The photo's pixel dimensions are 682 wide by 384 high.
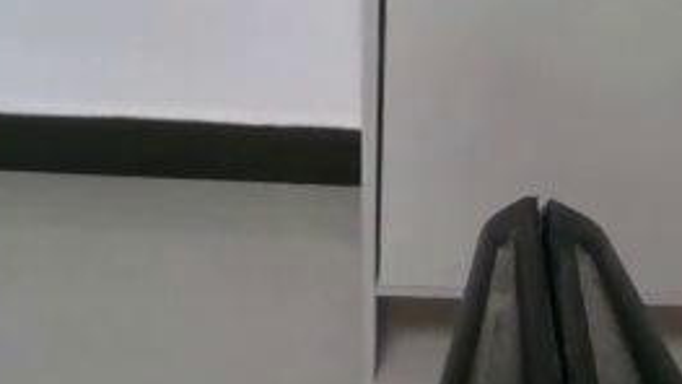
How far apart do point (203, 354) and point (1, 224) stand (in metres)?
0.227

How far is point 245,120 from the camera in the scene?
0.788 meters

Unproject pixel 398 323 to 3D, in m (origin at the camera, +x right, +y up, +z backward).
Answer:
(0.047, -0.108, -0.694)

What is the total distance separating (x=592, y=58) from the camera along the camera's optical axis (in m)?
0.452

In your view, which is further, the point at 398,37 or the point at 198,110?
the point at 198,110

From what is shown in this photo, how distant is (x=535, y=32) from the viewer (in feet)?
1.456

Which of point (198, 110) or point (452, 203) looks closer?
point (452, 203)

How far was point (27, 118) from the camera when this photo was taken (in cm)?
79.1

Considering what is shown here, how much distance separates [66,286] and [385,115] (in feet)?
1.257

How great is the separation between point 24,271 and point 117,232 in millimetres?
81

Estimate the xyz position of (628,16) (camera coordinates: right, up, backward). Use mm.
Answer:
(151, 93, -434)

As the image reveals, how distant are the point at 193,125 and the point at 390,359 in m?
0.278

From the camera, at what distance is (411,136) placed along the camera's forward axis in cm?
49.4

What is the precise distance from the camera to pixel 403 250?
55.6 centimetres

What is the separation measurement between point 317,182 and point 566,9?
0.409 metres

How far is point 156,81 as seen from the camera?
771 mm

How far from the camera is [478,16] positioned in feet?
1.446

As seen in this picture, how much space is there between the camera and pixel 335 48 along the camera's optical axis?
73.8 centimetres

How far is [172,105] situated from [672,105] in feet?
1.516

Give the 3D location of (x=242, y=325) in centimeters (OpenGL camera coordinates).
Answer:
(-8.1, -11.2, -71.4)
